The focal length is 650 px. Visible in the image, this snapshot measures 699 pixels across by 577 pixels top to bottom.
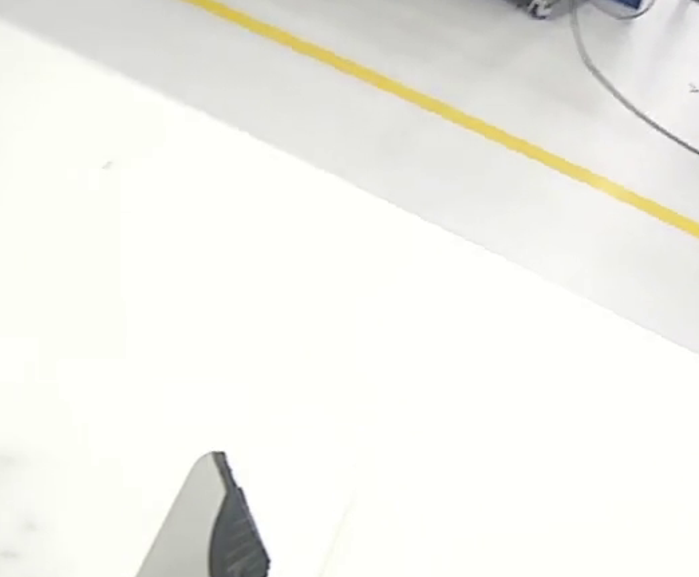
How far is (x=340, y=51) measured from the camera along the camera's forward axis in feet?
8.214

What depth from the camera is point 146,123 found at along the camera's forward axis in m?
0.511

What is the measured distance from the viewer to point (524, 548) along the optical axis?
0.292 m

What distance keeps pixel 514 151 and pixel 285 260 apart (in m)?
1.926

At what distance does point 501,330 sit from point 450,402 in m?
0.073

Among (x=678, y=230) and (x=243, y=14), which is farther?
(x=243, y=14)

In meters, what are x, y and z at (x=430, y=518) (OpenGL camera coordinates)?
(0.039, -0.110, -0.302)

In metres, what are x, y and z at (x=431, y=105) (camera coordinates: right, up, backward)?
(0.305, 0.640, -2.345)

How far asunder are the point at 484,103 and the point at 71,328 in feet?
7.456

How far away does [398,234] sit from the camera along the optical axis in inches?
18.13

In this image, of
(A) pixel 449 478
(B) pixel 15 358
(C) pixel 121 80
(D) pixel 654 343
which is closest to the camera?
(A) pixel 449 478

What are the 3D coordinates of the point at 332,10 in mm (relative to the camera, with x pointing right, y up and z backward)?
(-35, 1069, -2741)

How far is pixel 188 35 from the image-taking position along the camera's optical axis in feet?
7.793

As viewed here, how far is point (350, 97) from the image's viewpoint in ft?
7.451

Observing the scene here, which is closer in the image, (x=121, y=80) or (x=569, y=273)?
(x=121, y=80)

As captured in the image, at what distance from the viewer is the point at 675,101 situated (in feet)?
9.309

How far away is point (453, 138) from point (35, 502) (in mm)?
2054

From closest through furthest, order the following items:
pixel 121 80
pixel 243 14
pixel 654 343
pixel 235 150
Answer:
pixel 654 343
pixel 235 150
pixel 121 80
pixel 243 14

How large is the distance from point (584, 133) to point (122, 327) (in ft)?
7.778

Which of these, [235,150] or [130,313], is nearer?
[130,313]

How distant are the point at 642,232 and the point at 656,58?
1.687 meters

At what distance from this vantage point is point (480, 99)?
2449mm

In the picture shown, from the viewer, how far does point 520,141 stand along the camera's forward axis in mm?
2276
